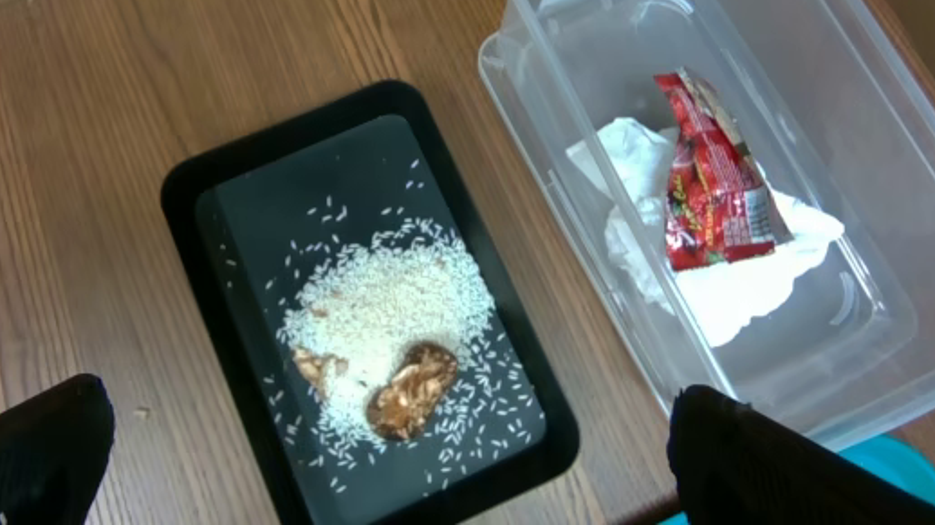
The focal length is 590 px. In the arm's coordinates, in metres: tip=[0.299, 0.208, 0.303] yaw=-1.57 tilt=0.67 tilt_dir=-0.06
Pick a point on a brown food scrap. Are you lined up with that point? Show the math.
Brown food scrap: at (401, 406)
Spot straight below the gripper: (370, 350)
Offset right in the image: about 0.020 m
Offset up in the image: about -0.035 m
Image right, in the arm's axes = (cos(yaw), sin(yaw)) = (cos(-1.57), sin(-1.57)) = (0.001, -1.000)
Image up, in the arm's axes = (-sin(yaw), cos(yaw)) = (1.000, 0.001)
Move = offset right * image right + offset up * image up = 0.020 * (0.001, -1.000) + (-0.035) * (1.000, 0.001) = (-0.035, -0.020) m
New position = tip + move = (0.299, 0.208) + (-0.035, -0.020) = (0.264, 0.188) m
Length of the move = sqrt((-0.035)^2 + (-0.020)^2) = 0.040 m
Lined up (within 0.02 m)? 0.040 >= 0.02, so no
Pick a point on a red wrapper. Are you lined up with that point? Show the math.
Red wrapper: at (722, 221)
Spot straight below the gripper: (370, 350)
Offset right in the image: about 0.215 m
Offset up in the image: about 0.081 m
Image right, in the arm's axes = (cos(yaw), sin(yaw)) = (cos(-1.57), sin(-1.57)) = (0.001, -1.000)
Image up, in the arm's axes = (-sin(yaw), cos(yaw)) = (1.000, 0.001)
Move = offset right * image right + offset up * image up = 0.215 * (0.001, -1.000) + 0.081 * (1.000, 0.001) = (0.081, -0.215) m
New position = tip + move = (0.299, 0.208) + (0.081, -0.215) = (0.380, -0.007) m
Length of the move = sqrt(0.081^2 + (-0.215)^2) = 0.230 m
Lined up (within 0.02 m)? 0.230 >= 0.02, so no
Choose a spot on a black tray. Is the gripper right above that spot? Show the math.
Black tray: at (358, 152)
Spot straight below the gripper: (370, 350)
Offset right in the image: about -0.012 m
Offset up in the image: about 0.139 m
Image right, in the arm's axes = (cos(yaw), sin(yaw)) = (cos(-1.57), sin(-1.57)) = (0.001, -1.000)
Image up, in the arm's axes = (-sin(yaw), cos(yaw)) = (1.000, 0.001)
Move = offset right * image right + offset up * image up = -0.012 * (0.001, -1.000) + 0.139 * (1.000, 0.001) = (0.139, 0.012) m
New position = tip + move = (0.299, 0.208) + (0.139, 0.012) = (0.438, 0.220) m
Length of the move = sqrt(0.139^2 + 0.012^2) = 0.140 m
Lined up (within 0.02 m)? 0.140 >= 0.02, so no
